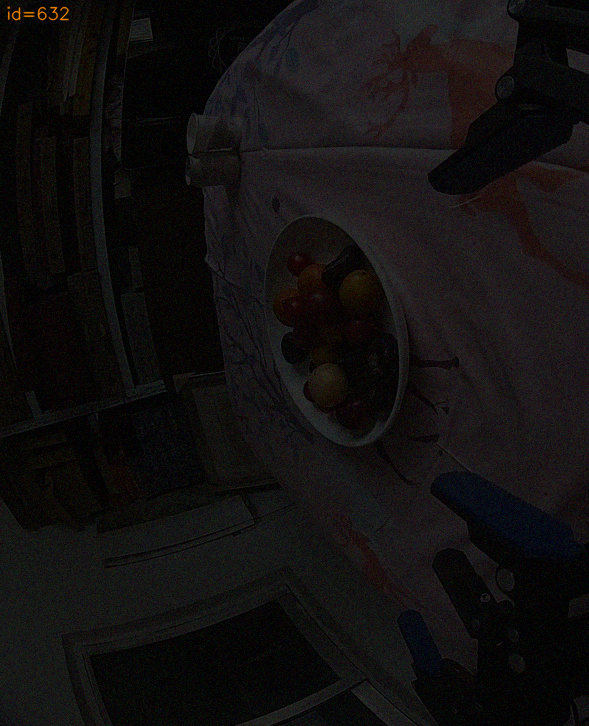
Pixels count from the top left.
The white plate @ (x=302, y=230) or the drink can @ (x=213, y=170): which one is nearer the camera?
The white plate.
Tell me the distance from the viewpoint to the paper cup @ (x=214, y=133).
46.6 cm.
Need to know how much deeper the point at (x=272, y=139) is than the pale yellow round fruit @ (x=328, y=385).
7.1 cm.
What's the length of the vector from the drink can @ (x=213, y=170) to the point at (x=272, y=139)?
15.1 cm.
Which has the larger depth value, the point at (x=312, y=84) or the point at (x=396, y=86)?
The point at (x=312, y=84).
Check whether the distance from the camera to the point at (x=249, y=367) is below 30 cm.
No.
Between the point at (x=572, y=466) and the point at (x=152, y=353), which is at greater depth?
The point at (x=152, y=353).
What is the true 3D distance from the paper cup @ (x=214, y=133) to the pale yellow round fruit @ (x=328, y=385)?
45.0 cm.
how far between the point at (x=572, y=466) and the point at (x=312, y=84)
43.8 cm.
